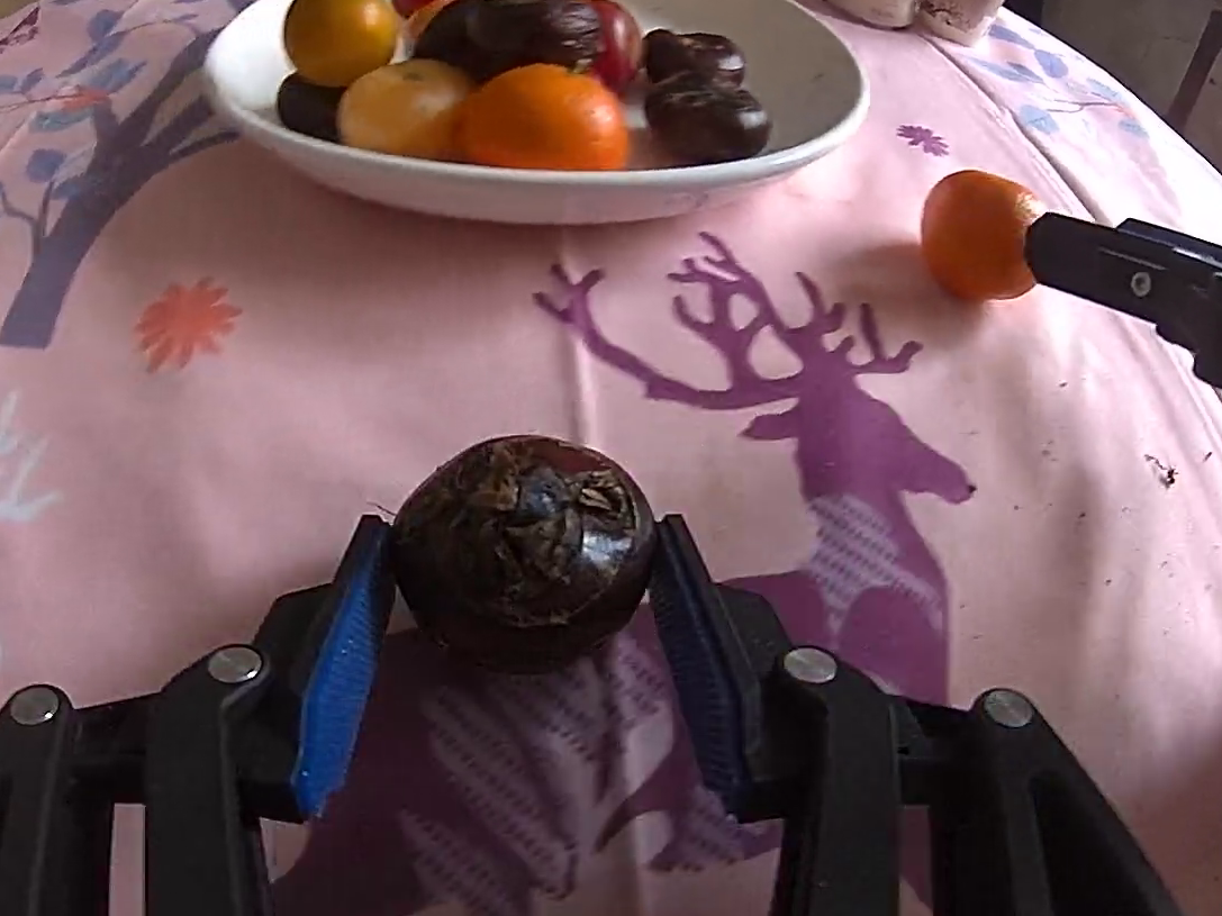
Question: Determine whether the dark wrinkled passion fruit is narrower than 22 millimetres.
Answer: no

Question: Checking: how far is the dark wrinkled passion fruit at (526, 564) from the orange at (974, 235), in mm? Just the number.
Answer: 169

